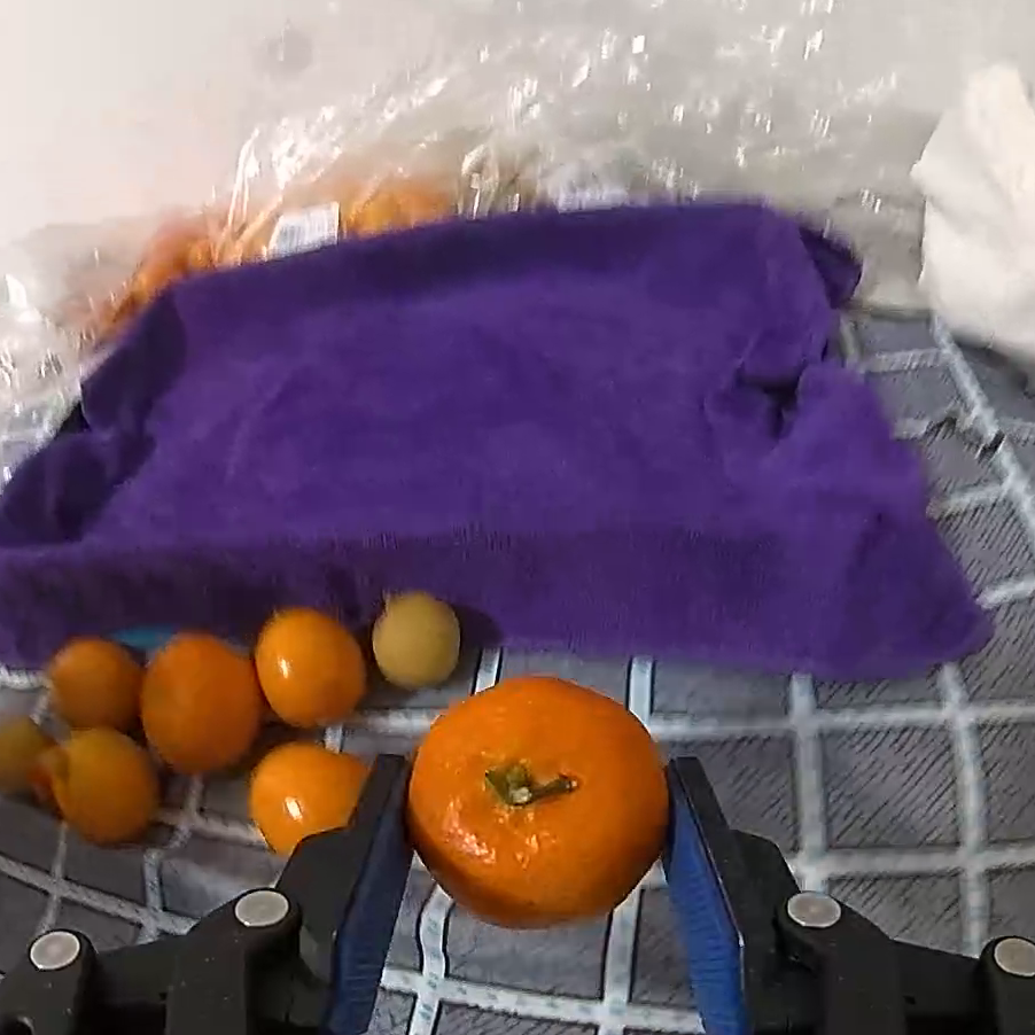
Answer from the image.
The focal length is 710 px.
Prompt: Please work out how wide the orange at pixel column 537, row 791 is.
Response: From the image, the width of the orange at pixel column 537, row 791 is estimated at 3.9 cm.

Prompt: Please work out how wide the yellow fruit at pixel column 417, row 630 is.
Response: From the image, the width of the yellow fruit at pixel column 417, row 630 is estimated at 2.4 cm.

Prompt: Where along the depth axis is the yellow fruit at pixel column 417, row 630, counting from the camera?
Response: From where the picture was taken, the yellow fruit at pixel column 417, row 630 is about 18.7 cm away.

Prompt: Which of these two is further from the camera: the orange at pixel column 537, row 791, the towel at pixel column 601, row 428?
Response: Between the towel at pixel column 601, row 428 and the orange at pixel column 537, row 791, the one that lies farther from the camera is the towel.

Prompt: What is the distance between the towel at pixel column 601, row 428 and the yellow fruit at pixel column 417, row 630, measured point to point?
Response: Taking depth into account, the towel at pixel column 601, row 428 and the yellow fruit at pixel column 417, row 630 are 10.4 cm apart.

